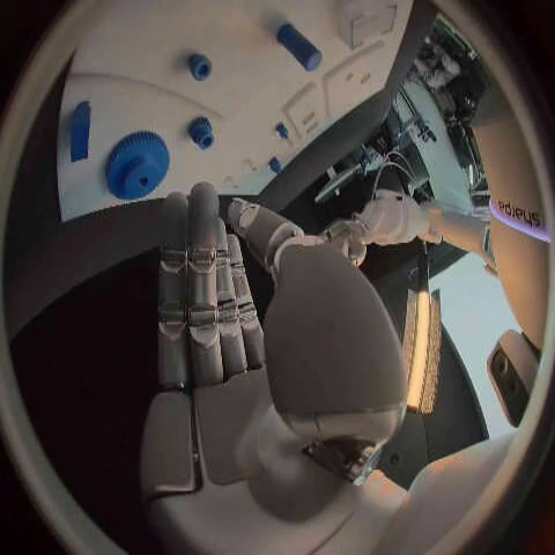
From the lens, the spot at pixel 135,212 is about 151 millimeters away.
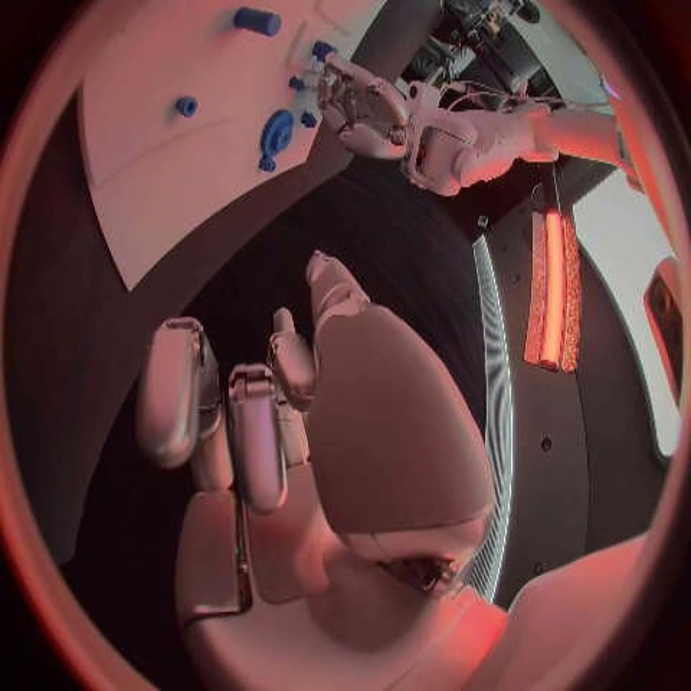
From the lens, the spot at pixel 474,314 is about 1613 millimeters away.
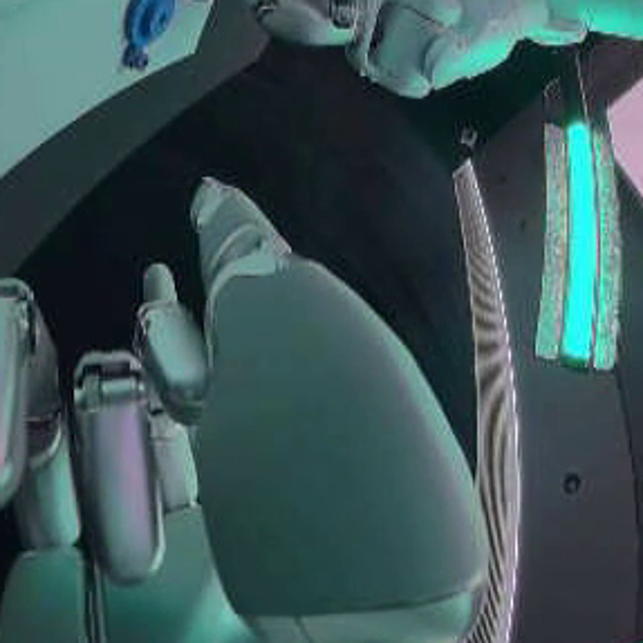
From the lens, the spot at pixel 429,254 is about 1731 millimeters away.
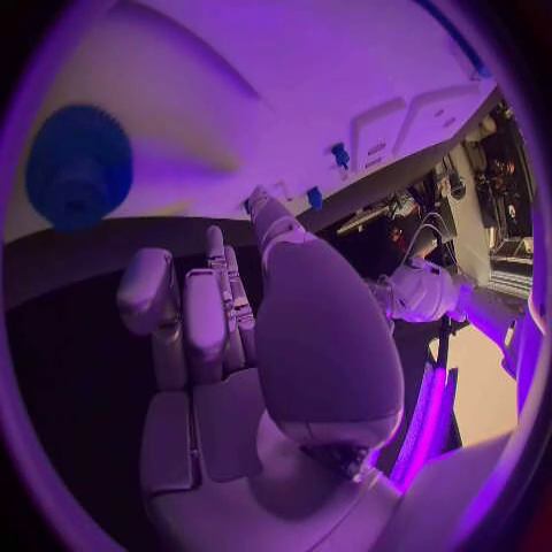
From the lens, the spot at pixel 368,219 is about 1325 millimeters away.
